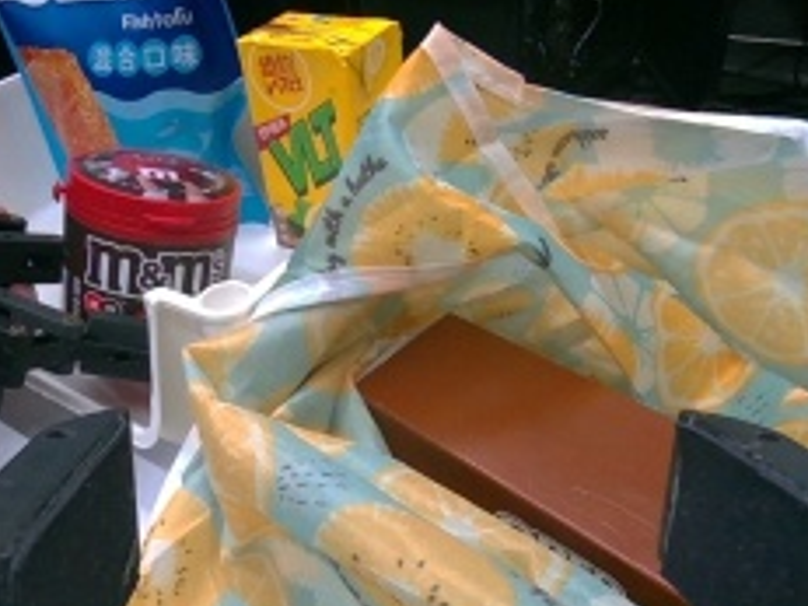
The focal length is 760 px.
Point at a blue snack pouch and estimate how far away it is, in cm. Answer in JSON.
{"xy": [124, 47], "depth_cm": 36.4}
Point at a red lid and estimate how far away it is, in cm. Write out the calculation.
Position in the image: (145, 194)
Opposite edges: (64, 196), (239, 196)
Apparent span = 239 - 64 = 175 px
True span ≈ 6.3 cm
Depth = focal length × true span / apparent span = 760 × 6.3 / 175 = 27.4 cm
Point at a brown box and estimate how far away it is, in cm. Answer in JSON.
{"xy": [508, 429], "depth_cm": 21.3}
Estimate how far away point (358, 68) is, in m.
0.319
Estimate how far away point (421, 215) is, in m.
0.210
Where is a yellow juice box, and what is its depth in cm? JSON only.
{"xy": [320, 61], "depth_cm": 32.0}
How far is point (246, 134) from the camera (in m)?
0.392
